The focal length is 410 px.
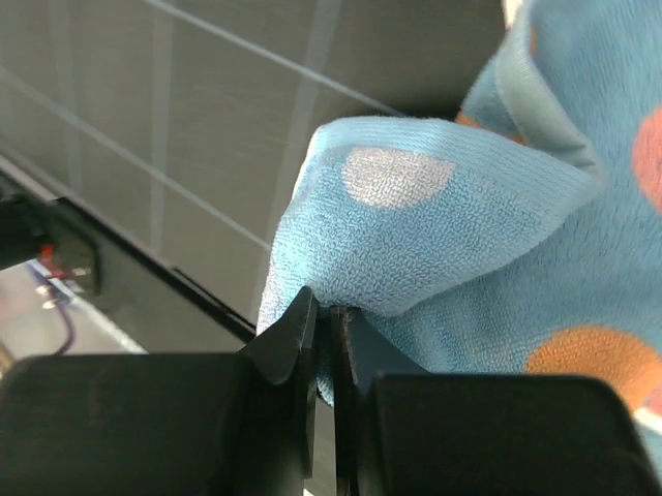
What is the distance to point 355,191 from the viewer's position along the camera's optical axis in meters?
0.128

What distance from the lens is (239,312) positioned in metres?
0.299

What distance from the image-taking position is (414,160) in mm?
124

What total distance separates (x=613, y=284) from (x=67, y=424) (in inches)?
5.73

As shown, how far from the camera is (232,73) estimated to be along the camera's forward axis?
217 mm

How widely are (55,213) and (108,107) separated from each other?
0.496ft

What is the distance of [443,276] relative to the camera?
116 millimetres

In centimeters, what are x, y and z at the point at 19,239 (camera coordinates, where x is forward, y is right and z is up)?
(37.9, -29.6, 0.8)

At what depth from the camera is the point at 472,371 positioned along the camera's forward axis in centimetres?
13.1

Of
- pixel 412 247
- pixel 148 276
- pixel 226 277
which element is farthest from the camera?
pixel 148 276

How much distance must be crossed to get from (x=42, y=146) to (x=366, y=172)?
35.6 centimetres

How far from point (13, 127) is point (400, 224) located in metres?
0.414

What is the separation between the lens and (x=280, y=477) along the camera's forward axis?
2.86 inches

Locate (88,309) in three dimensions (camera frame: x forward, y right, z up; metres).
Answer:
(0.437, -0.266, -0.068)

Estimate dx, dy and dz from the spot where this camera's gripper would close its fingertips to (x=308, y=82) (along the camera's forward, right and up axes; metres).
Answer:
(0.045, -0.009, 0.098)

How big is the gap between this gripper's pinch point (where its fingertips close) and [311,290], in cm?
2.4

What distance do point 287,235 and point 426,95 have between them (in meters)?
0.088

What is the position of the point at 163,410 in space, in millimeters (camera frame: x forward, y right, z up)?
(32, -13, -13)

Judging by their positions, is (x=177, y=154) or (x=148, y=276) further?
(x=148, y=276)

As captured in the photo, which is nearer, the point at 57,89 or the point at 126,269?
the point at 57,89

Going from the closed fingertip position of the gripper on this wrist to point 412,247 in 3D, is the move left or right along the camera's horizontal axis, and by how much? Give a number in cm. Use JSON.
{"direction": "right", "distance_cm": 2.6}

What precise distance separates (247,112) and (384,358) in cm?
17.7

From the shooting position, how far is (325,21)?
0.178 m

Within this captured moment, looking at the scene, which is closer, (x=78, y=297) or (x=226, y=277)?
(x=226, y=277)

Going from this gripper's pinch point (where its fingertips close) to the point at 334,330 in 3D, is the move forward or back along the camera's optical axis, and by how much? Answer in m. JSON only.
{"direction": "back", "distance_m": 0.041}

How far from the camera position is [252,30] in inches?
7.83

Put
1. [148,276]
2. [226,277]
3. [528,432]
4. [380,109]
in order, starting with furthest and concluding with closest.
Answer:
[148,276] → [226,277] → [380,109] → [528,432]
